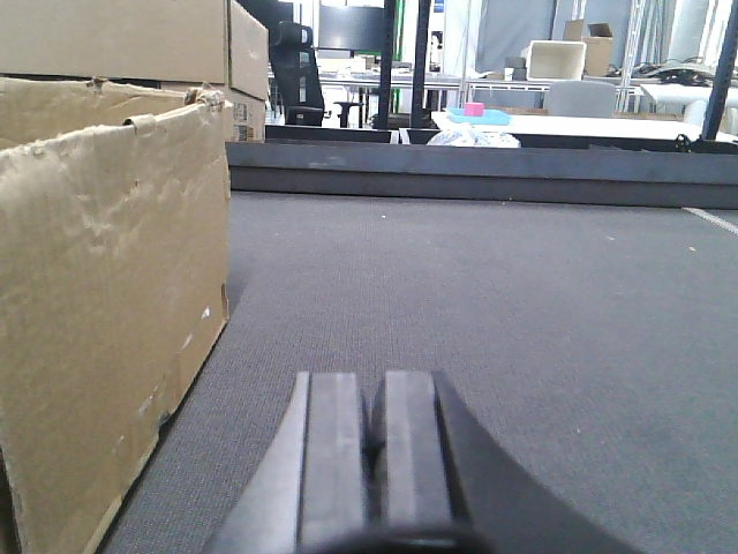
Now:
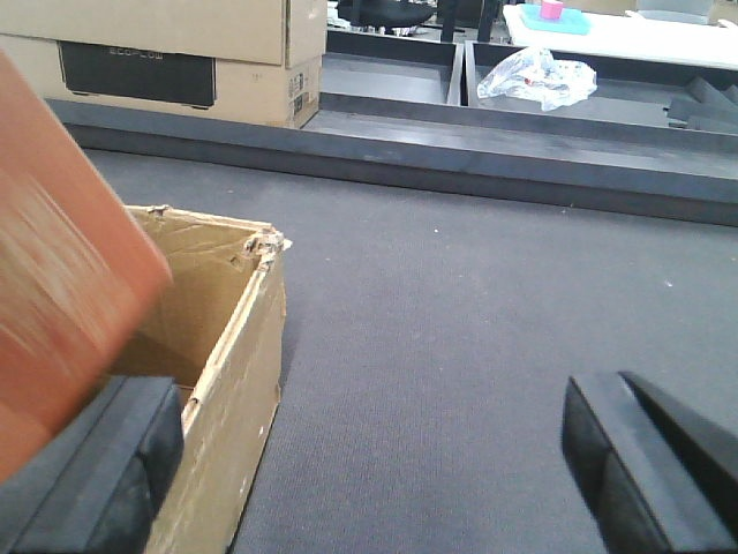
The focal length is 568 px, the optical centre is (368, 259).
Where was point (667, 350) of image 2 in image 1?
[618, 274]
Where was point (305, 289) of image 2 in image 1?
[253, 254]
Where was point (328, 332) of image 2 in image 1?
[278, 278]
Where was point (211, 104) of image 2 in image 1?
hidden
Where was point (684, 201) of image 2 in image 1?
[613, 185]
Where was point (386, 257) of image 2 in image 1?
[336, 233]
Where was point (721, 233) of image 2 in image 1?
[652, 210]
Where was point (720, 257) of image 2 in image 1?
[654, 222]
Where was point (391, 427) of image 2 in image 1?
[349, 331]
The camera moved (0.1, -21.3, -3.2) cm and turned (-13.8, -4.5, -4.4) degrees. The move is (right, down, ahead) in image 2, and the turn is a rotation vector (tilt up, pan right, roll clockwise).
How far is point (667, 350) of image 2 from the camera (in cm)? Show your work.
In image 1: (618, 274)
Lens distortion: small
With the camera's turn undone = (618, 274) rotated by (13.8, 4.5, 4.4) degrees = (682, 156)
Shift in y = 156 - 350 = -194 px
Pixels from centre = 156 - 259 = -103 px
Depth = (focal length * move down - pixels from centre * move ahead) / shift = (568 * (-21.3) - (-103) * (-3.2)) / (-194) = (-12098.4 - 329.6) / (-194) = -12428 / (-194) = 64.1 cm
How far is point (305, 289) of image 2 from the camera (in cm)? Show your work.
In image 1: (253, 254)
Lens distortion: small
With the camera's turn undone = (253, 254) rotated by (13.8, 4.5, 4.4) degrees = (302, 108)
Shift in y = 108 - 289 = -181 px
Pixels from centre = 108 - 259 = -151 px
Depth = (focal length * move down - pixels from centre * move ahead) / shift = (568 * (-21.3) - (-151) * (-3.2)) / (-181) = (-12098.4 - 483.2) / (-181) = -12581.6 / (-181) = 69.5 cm
